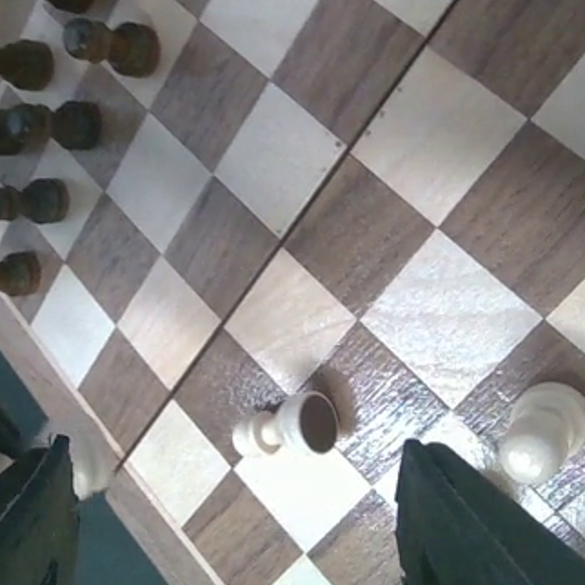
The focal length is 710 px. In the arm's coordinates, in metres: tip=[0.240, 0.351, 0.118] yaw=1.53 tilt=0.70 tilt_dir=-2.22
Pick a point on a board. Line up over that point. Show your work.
Board: at (475, 88)
Where the gripper would land: (443, 354)
Offset right in the picture ≈ 0.007 m
Offset up in the picture ≈ 0.060 m
Picture right, in the arm's axes = (cos(yaw), sin(yaw)) = (cos(1.53), sin(1.53)) = (0.041, 0.999)
Picture up, in the arm's axes = (-sin(yaw), cos(yaw)) = (-0.999, 0.041)
Move = offset right × picture right + offset up × picture up = 0.007 × (0.041, 0.999) + 0.060 × (-0.999, 0.041) = (-0.060, 0.009) m
New position = tip + move = (0.240, 0.351) + (-0.060, 0.009) = (0.180, 0.360) m
Length of the move = √((-0.060)² + 0.009²) = 0.061 m
Lined up already (within 0.02 m)? 0.061 ≥ 0.02, so no
